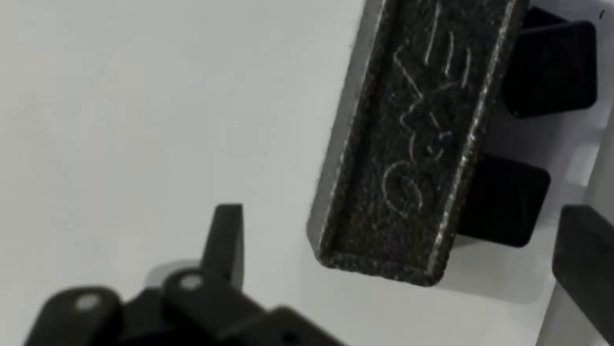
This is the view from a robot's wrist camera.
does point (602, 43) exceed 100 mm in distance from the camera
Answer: Yes.
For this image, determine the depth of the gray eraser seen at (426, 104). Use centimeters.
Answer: 20.5 cm.
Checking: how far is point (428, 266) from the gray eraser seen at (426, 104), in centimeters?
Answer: 6.1 cm.
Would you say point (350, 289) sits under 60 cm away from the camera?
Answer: Yes.
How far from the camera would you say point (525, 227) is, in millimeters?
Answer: 228 mm.
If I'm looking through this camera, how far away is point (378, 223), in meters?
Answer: 0.215 m.
